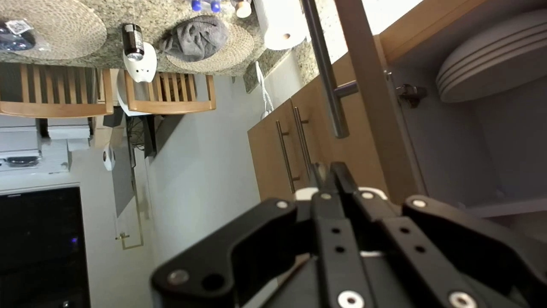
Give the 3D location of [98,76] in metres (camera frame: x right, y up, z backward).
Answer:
(-0.935, 0.412, -1.660)

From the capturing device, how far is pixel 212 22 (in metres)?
1.126

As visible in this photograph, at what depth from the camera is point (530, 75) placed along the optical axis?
575 mm

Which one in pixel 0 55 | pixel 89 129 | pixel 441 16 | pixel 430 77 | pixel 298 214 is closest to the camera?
pixel 298 214

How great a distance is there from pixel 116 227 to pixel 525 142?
14.155 feet

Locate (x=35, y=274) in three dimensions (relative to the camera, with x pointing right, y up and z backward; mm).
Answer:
(-2842, -1418, -3712)

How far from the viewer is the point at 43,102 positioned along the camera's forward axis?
1481mm

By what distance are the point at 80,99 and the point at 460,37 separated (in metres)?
1.683

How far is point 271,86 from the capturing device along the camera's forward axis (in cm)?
148.4

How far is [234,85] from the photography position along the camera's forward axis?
1808 mm

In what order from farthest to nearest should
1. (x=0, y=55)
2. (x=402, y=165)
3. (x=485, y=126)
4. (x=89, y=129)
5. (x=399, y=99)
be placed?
(x=89, y=129), (x=0, y=55), (x=485, y=126), (x=399, y=99), (x=402, y=165)

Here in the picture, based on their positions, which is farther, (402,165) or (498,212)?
(498,212)

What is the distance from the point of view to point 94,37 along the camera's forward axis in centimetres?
113.1

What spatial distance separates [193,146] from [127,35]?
4.937ft

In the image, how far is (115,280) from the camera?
388.8 centimetres

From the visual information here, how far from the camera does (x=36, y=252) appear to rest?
375.4 cm

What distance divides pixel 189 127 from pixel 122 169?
97.3cm

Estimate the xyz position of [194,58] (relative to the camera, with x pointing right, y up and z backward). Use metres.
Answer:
(-0.332, 0.393, -1.281)

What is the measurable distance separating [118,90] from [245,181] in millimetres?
925

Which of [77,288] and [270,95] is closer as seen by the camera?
[270,95]

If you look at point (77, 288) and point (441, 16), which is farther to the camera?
point (77, 288)

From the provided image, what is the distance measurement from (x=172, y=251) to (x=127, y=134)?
1.466m

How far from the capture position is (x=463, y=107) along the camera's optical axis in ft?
2.283
